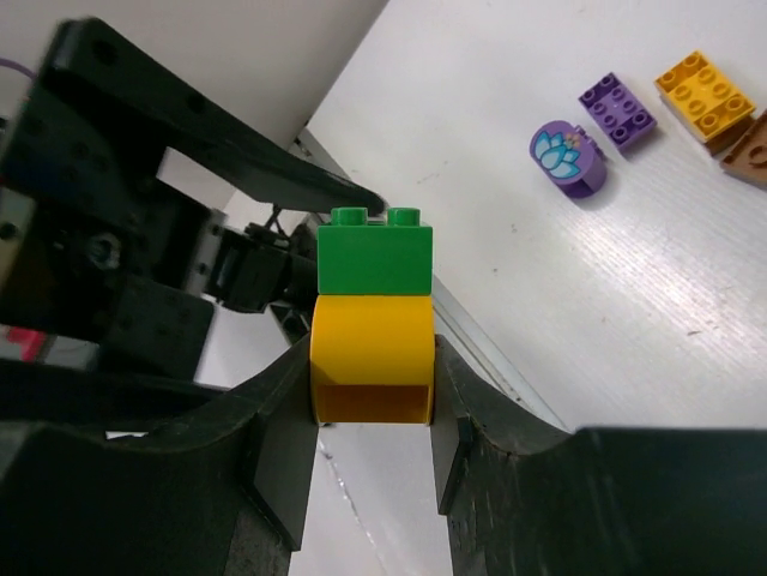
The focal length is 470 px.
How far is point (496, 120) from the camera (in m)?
0.458
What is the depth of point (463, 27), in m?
0.521
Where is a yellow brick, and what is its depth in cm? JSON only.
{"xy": [372, 360], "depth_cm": 12.1}
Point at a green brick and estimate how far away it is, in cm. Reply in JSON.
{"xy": [374, 258], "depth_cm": 13.2}
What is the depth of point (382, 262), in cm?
13.3
